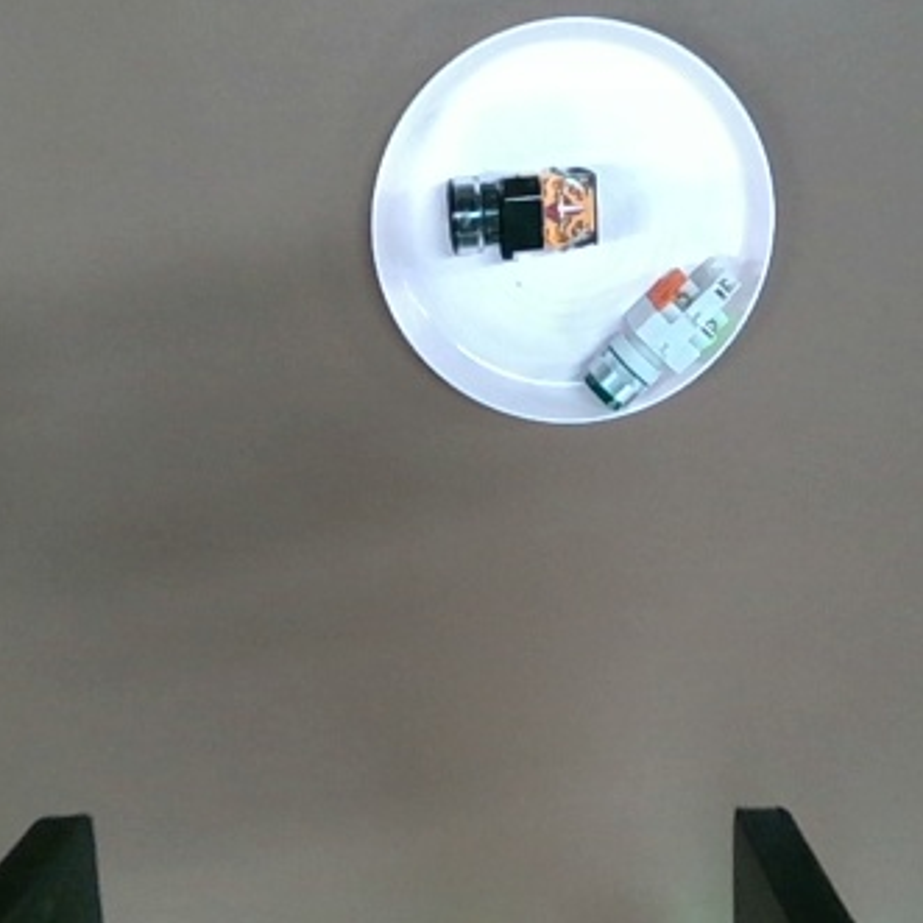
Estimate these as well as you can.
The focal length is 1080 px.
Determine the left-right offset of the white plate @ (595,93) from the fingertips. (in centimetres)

Right 6.4 cm.

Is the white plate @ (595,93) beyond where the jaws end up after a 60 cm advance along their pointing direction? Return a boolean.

False

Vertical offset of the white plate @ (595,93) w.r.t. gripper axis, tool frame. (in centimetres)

Up 17.8 cm.

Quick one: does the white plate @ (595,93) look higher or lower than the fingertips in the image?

Higher.

